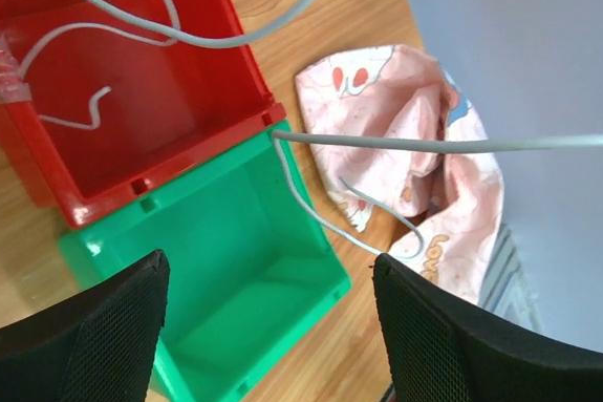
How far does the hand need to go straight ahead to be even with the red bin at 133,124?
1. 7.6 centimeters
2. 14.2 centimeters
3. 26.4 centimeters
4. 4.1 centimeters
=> 2. 14.2 centimeters
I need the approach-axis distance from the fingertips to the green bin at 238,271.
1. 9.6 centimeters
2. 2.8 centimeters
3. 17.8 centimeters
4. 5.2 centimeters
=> 1. 9.6 centimeters
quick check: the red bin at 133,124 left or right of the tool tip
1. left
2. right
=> 1. left
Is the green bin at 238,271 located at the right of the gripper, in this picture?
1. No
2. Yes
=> 1. No
